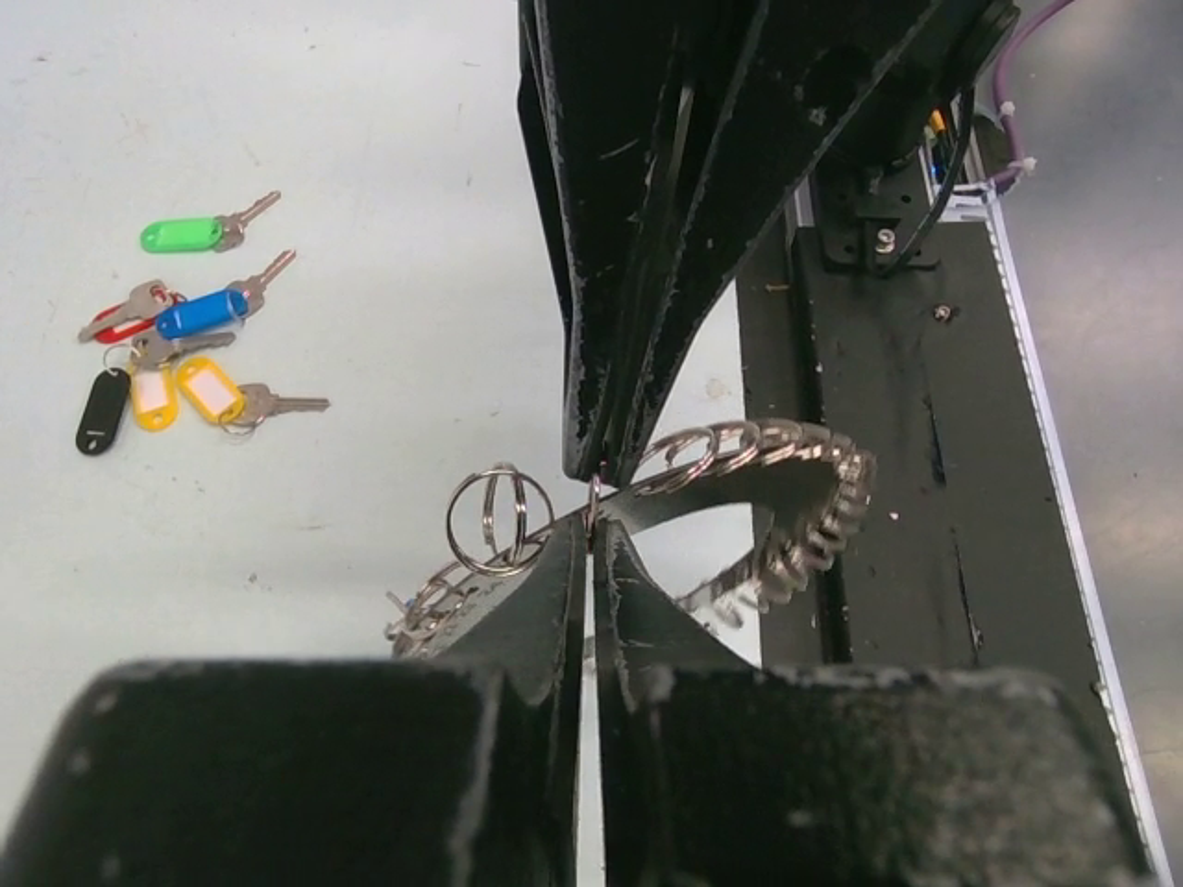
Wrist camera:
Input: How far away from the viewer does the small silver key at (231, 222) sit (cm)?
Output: 43.2
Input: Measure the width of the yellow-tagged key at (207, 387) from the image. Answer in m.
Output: 0.023
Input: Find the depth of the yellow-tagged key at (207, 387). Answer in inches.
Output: 15.2
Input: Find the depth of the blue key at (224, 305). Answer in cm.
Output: 40.0
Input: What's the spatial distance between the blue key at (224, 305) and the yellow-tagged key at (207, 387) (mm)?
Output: 48
